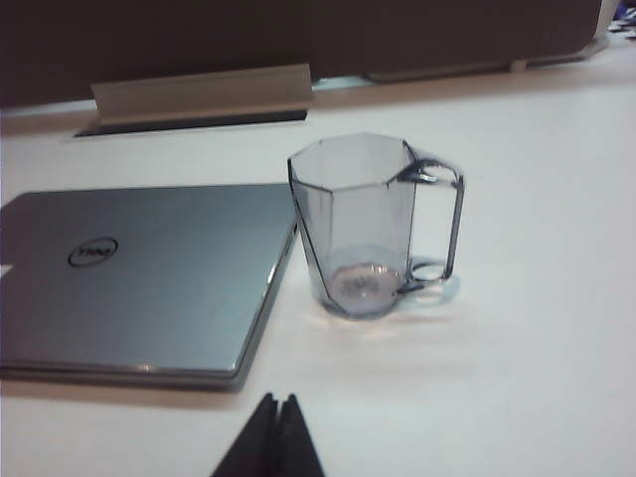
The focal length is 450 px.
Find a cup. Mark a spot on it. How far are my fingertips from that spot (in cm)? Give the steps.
Where the fingertips would meet: at (281, 413), depth: about 9.6 cm
Cup: at (352, 193), depth: about 24.5 cm
Ahead = object depth - fingertip depth = 24.5 - 9.6 = 14.9 cm
Right of the fingertips: about 2.4 cm
Down from the fingertips: about -6.1 cm
Distance = sqrt(ahead^2 + right^2 + down^2) = sqrt(14.9^2 + 2.4^2 + (-6.1)^2) = 16.3 cm
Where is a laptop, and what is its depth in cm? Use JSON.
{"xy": [133, 287], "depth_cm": 33.6}
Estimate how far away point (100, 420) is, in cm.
26.5
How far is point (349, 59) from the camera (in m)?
0.721
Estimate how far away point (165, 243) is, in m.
0.380
